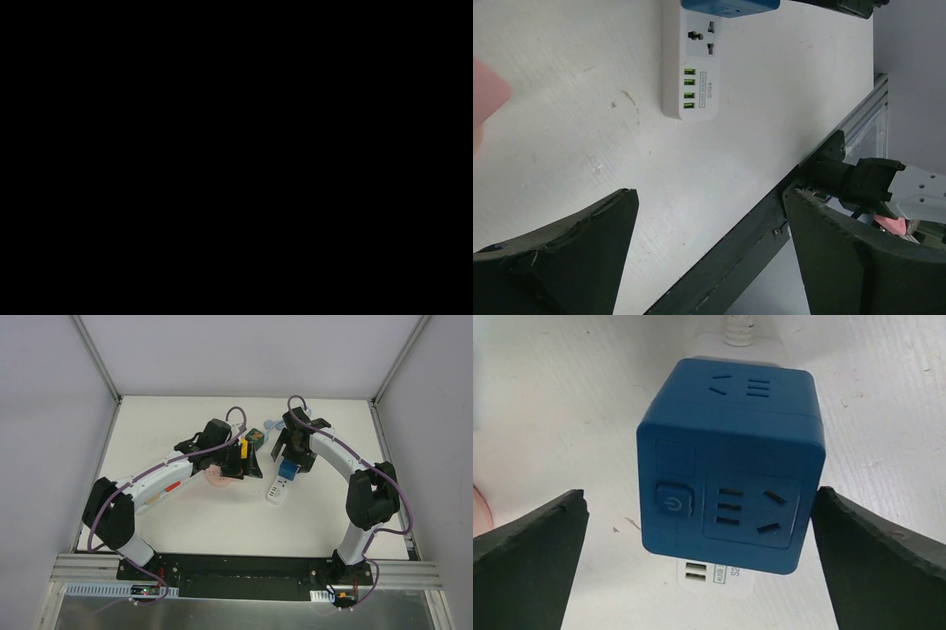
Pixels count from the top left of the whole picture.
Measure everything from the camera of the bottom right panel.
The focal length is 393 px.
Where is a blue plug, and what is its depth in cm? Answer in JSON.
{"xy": [729, 468], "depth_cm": 12.4}
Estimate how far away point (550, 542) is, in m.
0.112
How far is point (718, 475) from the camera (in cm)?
12.6
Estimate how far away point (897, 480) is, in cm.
22.3
